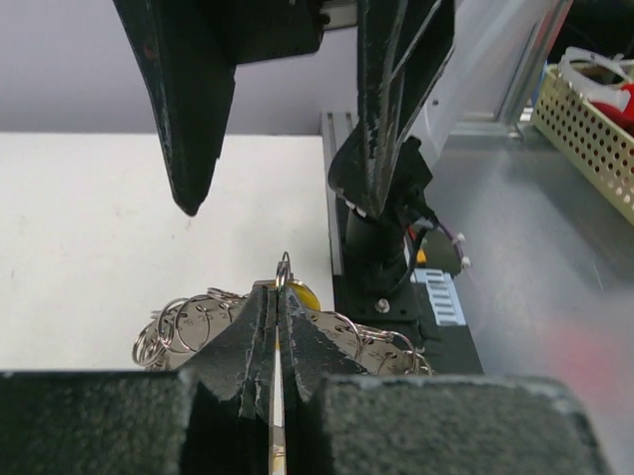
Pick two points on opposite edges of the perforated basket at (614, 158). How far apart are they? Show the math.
Actual span ≈ 7.5 cm
Endpoints: (594, 184), (632, 137)
Span in pixels = √((632 − 594)² + (184 − 137)²) = 60 px
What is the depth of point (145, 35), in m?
0.136
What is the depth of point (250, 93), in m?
0.679
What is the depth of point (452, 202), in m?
0.557
